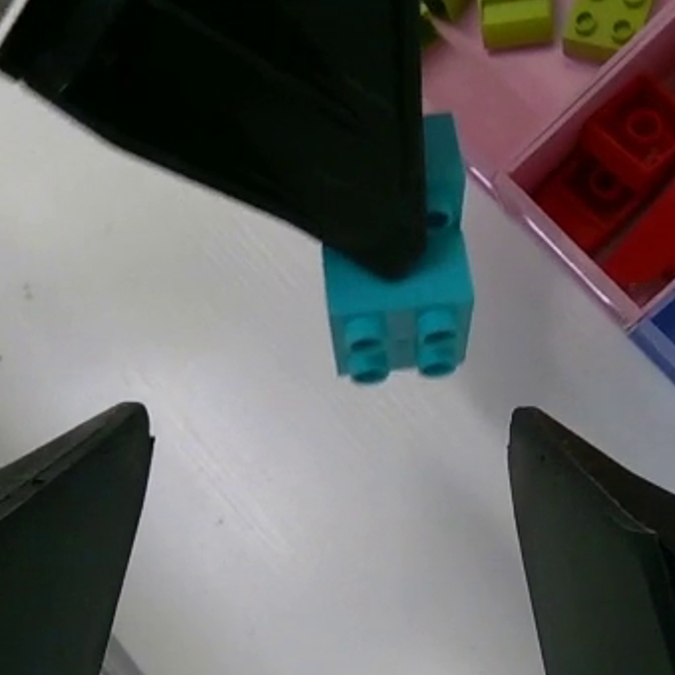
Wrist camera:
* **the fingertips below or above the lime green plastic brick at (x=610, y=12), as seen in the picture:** below
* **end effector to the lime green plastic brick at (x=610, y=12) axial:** 9.2 inches
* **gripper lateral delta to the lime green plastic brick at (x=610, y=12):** right 4.4 inches
